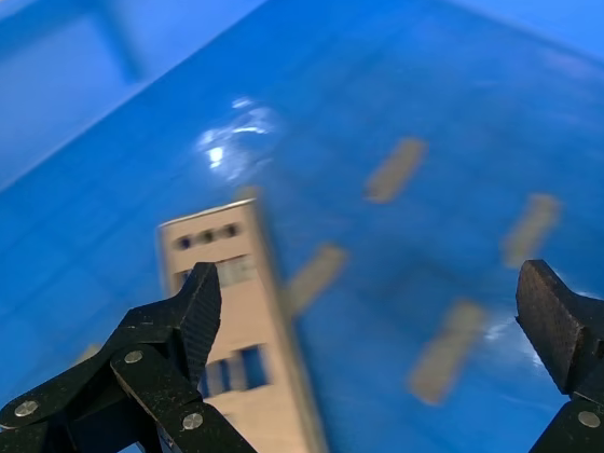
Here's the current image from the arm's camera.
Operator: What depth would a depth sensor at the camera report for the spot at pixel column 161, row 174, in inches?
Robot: Close to 10.9 inches.
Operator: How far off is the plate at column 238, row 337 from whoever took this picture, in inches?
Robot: Depth: 8.6 inches.
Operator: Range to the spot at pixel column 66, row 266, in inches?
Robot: Estimated at 10.0 inches.
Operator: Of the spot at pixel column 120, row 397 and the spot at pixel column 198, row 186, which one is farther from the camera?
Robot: The spot at pixel column 198, row 186.
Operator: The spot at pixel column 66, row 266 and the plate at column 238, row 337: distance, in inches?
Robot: Around 4.1 inches.
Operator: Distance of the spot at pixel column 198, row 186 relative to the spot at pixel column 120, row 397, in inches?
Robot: Just about 7.0 inches.
